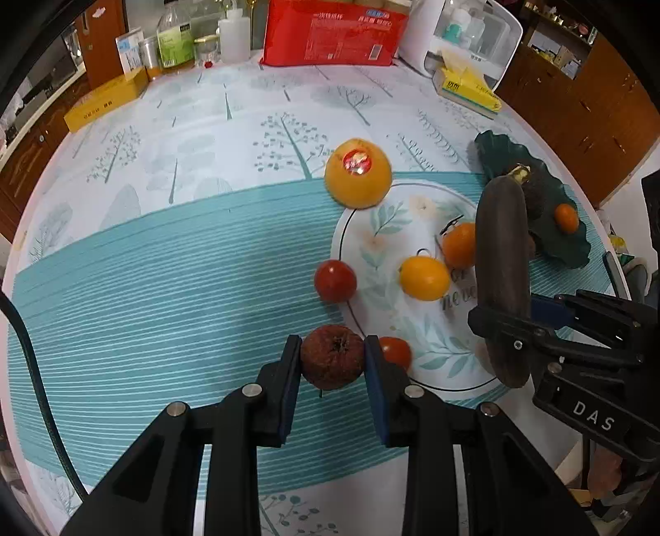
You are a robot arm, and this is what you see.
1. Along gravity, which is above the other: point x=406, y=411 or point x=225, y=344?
Point x=406, y=411 is higher.
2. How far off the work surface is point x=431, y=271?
It's 2.7 centimeters up.
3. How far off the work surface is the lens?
It's 16.1 centimeters up.
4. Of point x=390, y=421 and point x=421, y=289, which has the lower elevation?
It's point x=421, y=289.
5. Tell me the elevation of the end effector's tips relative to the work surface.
I'd estimate 2.9 centimeters.
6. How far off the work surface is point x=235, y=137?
It's 0.0 centimeters up.
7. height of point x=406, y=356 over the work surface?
It's 2.1 centimeters up.
